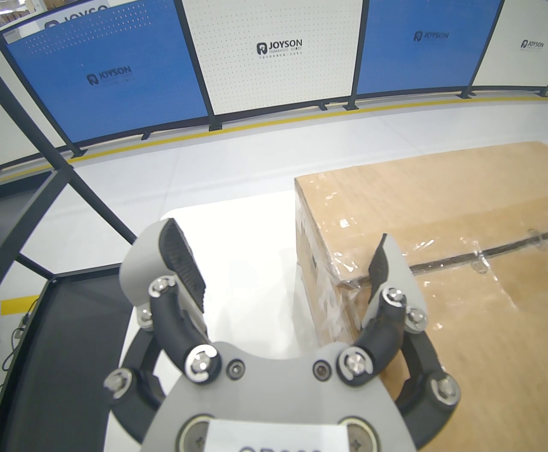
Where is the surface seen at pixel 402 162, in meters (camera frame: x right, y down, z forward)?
(0.121, -0.063, 0.198)

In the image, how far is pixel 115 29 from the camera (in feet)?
4.62

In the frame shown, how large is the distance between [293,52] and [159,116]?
1409 mm

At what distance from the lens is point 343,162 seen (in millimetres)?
1597

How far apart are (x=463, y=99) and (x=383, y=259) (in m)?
3.43

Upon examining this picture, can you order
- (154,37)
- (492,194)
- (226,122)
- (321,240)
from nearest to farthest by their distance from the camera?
(321,240)
(492,194)
(154,37)
(226,122)

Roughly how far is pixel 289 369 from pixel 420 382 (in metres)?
0.05

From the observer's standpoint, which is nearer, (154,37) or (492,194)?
(492,194)

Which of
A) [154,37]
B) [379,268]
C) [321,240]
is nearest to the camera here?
[379,268]

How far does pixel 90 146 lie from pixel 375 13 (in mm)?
3038

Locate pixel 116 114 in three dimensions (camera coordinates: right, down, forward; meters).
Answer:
(-1.567, -1.076, 1.862)

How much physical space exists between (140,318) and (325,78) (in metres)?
2.47

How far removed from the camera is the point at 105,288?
587mm

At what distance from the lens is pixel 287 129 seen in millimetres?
2008

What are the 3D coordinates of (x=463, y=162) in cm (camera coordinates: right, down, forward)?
(18.0, -6.2, 19.0)

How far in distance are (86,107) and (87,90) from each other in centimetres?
16.8

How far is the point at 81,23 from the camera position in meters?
1.32

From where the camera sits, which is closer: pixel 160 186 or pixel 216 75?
pixel 160 186

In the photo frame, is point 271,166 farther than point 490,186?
Yes

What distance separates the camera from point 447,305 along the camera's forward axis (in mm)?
109

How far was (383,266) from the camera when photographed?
0.321 ft

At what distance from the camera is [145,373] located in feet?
0.23

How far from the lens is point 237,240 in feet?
1.18
